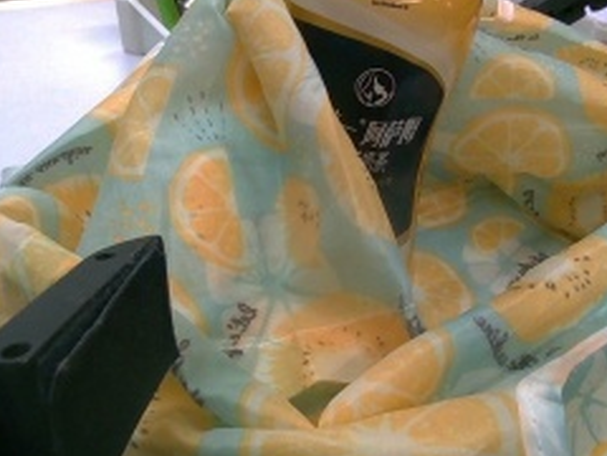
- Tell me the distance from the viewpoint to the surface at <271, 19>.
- 0.147 m
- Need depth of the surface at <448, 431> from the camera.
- 0.095 m
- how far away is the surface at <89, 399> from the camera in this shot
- 0.070 m
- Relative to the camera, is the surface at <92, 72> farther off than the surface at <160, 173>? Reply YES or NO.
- YES
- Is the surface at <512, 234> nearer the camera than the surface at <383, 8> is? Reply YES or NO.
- NO
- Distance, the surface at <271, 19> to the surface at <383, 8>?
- 0.030 m
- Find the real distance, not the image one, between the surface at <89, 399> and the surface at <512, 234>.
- 0.221 m
